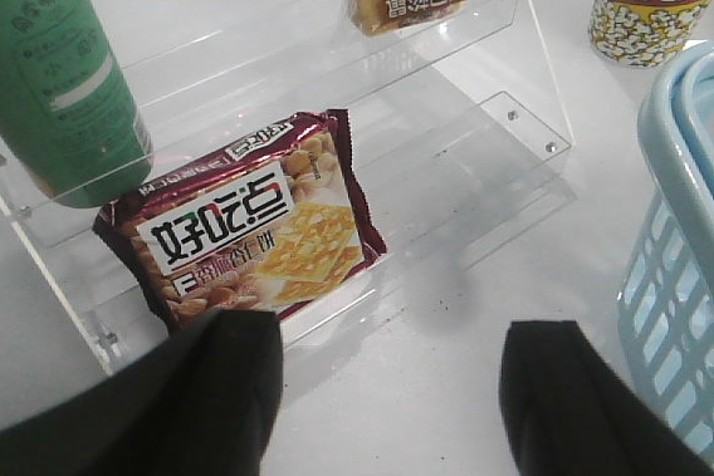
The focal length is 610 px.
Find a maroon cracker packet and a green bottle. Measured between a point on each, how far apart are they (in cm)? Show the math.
Maroon cracker packet: at (258, 224), depth ≈ 34.4 cm
Green bottle: at (68, 117), depth ≈ 29.2 cm
Gap across the image ≈ 9.2 cm
Depth gap = 34.4 - 29.2 = 5.2 cm
Total distance = sqrt(gap across the image^2 + depth gap^2) = sqrt(9.2^2 + 5.2^2) = 10.6 cm
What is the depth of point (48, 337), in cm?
40.7
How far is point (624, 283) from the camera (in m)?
0.40
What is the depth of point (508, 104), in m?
0.54
